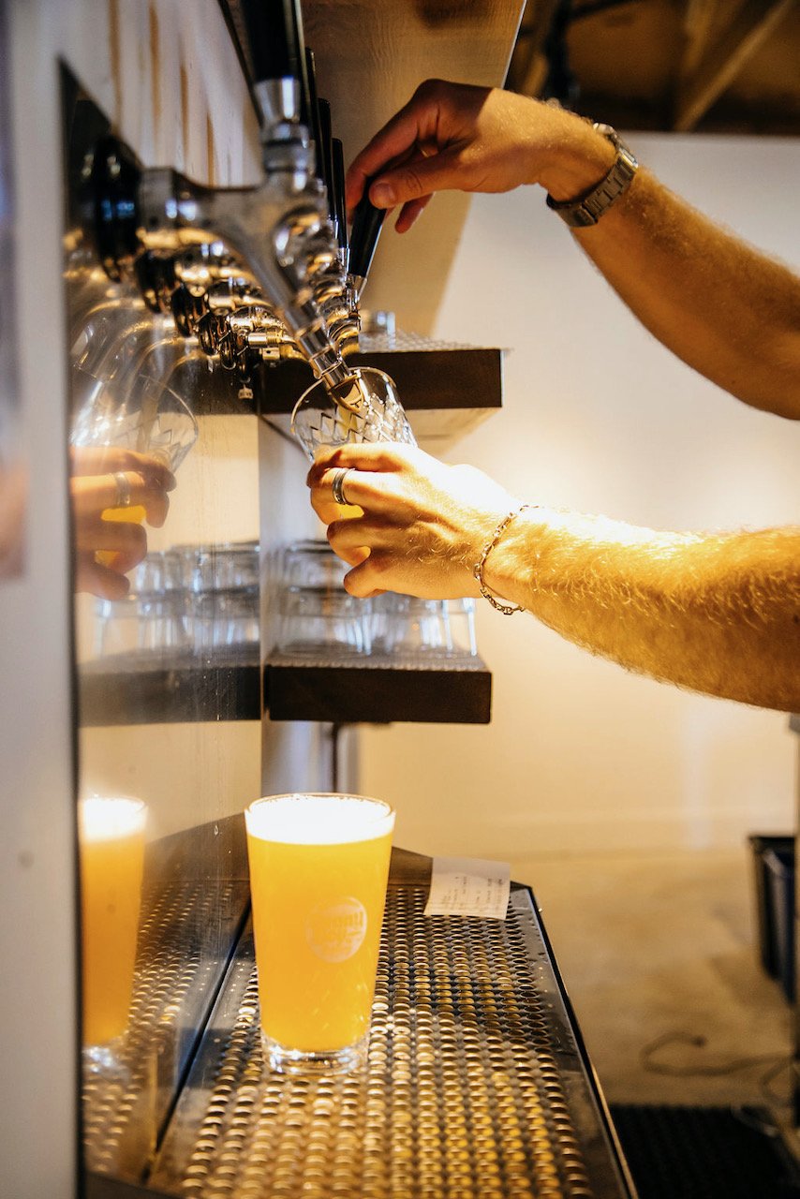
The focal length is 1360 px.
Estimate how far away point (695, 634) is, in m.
0.753
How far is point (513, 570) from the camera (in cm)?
81.7
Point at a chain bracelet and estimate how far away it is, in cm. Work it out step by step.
Location: (486, 555)
Edges: (492, 606), (512, 509)
Size in the image = √((512 - 492)² + (606 - 509)²) = 99 px
Actual size ≈ 6.1 cm
Depth = focal length · actual size / size in the image = 1360 · 6.1 / 99 = 83.8 cm
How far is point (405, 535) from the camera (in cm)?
82.4
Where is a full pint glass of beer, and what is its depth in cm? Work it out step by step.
Location: (317, 925)
Edges: (312, 1071), (321, 795)
Size in the image = √((321 - 312)² + (1071 - 795)²) = 276 px
Actual size ≈ 13.8 cm
Depth = focal length · actual size / size in the image = 1360 · 13.8 / 276 = 68.0 cm
